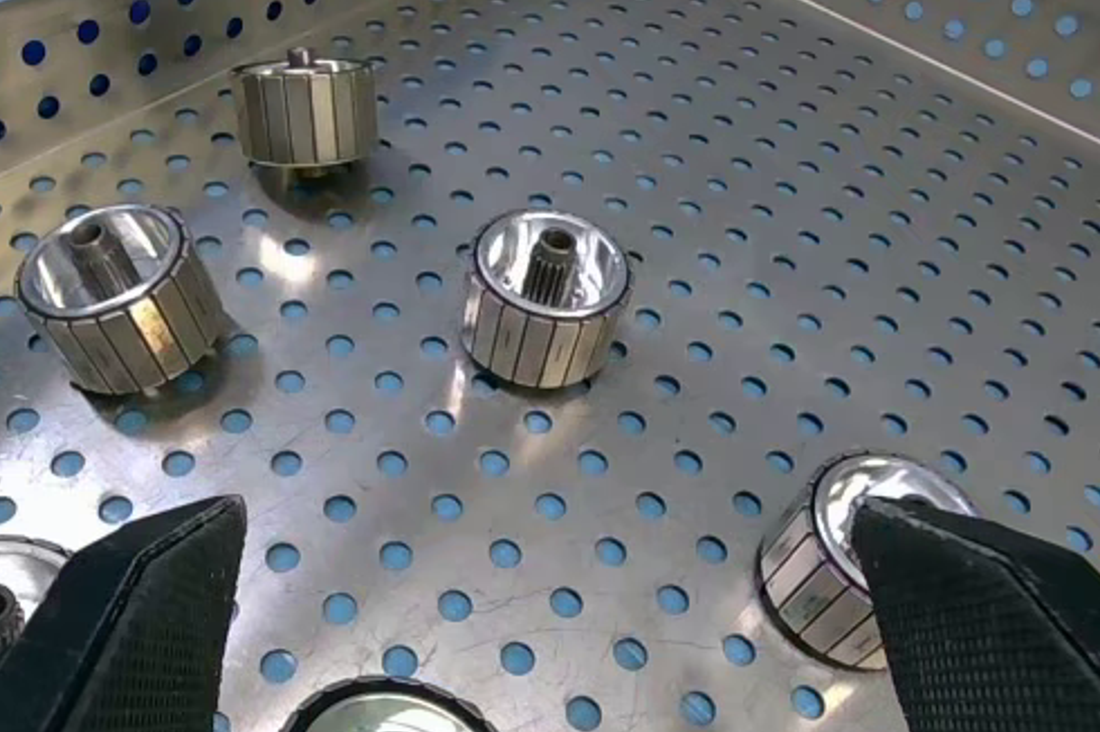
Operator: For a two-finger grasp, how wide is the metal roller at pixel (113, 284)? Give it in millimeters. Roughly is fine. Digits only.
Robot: 33
